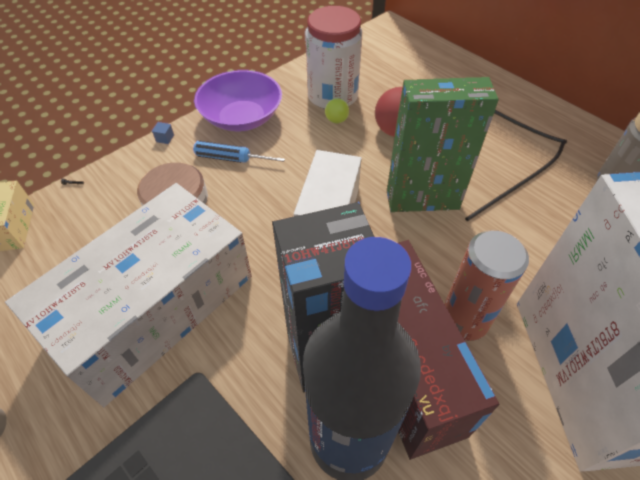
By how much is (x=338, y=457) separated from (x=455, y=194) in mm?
361

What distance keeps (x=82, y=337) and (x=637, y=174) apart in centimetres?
48.6

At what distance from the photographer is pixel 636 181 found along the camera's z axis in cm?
37.2

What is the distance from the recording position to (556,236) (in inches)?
23.69

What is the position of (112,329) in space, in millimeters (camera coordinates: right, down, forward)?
(-188, 81, 433)

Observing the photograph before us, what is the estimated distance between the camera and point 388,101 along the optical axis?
669 millimetres

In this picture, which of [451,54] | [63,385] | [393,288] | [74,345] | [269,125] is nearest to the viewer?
[393,288]

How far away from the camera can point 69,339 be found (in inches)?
16.83

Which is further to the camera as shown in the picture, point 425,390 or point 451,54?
point 451,54

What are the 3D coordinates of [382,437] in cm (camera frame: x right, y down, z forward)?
(4.2, 13.4, 32.4)

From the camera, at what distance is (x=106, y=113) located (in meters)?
1.693

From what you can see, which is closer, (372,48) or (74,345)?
(74,345)

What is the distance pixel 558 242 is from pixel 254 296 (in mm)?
323

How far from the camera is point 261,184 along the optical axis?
658 millimetres

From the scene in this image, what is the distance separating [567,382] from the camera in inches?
17.67

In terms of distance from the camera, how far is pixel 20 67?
1.864 meters

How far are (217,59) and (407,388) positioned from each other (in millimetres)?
1848

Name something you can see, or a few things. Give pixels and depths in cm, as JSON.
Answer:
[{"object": "jar", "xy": [333, 55], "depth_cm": 67.1}, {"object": "screwdriver", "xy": [226, 152], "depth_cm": 67.0}]
